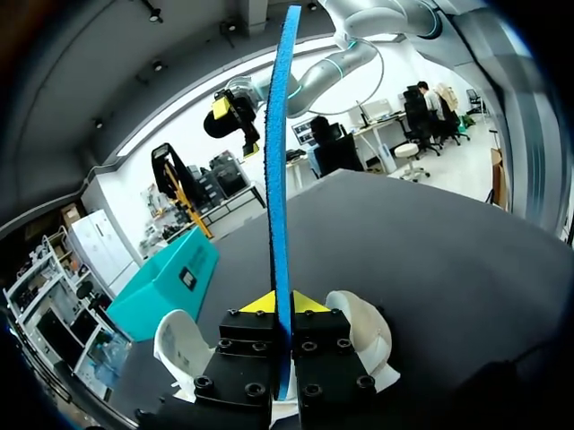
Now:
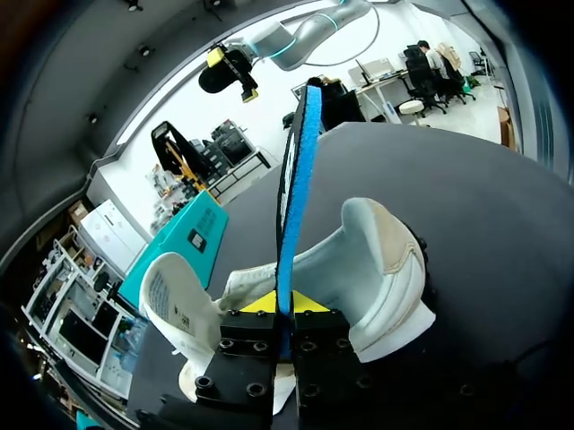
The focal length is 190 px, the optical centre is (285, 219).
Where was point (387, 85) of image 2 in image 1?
[385, 127]
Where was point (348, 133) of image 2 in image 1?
[341, 181]
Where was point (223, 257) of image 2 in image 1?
[212, 296]
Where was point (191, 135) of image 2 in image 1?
[189, 161]
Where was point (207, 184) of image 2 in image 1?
[200, 212]
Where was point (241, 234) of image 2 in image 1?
[231, 277]
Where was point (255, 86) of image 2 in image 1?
[256, 138]
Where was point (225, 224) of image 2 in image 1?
[215, 263]
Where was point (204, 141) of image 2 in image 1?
[201, 169]
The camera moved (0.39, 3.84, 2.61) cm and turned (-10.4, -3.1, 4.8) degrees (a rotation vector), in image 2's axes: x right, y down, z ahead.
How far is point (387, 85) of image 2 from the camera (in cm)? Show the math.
Match in image 1: (385, 127)
Lens distortion: too large to triangulate
Estimated depth ≈ 244.4 cm
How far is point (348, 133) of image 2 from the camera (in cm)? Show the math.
Match in image 1: (341, 181)
Lens distortion: too large to triangulate
Estimated depth ≈ 65.7 cm
